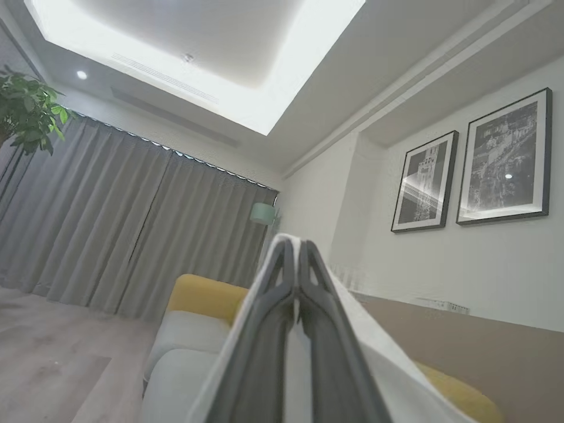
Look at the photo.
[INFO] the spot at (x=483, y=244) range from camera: 1.29 meters
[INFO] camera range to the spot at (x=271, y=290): 0.08 meters
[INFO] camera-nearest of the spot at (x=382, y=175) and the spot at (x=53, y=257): the spot at (x=382, y=175)
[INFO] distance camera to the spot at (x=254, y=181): 4.11 meters
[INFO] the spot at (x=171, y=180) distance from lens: 3.75 meters
